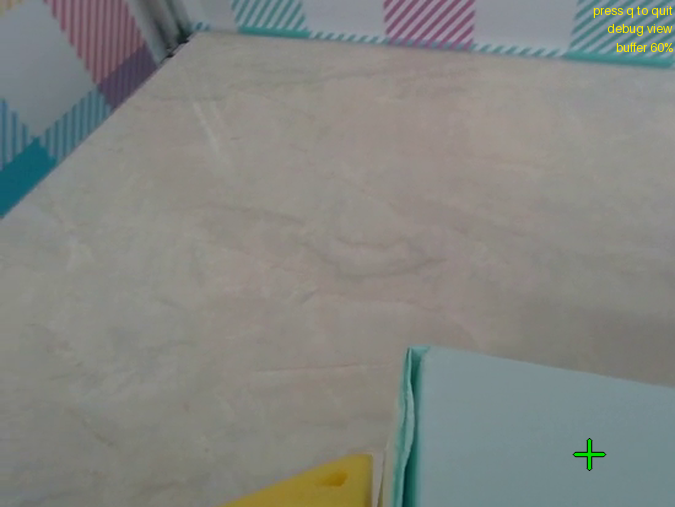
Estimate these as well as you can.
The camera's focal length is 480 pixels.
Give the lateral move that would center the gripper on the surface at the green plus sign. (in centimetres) 2.6cm to the right
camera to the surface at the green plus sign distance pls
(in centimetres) 6.3cm
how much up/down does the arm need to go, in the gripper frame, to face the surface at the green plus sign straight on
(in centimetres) 2.6cm up
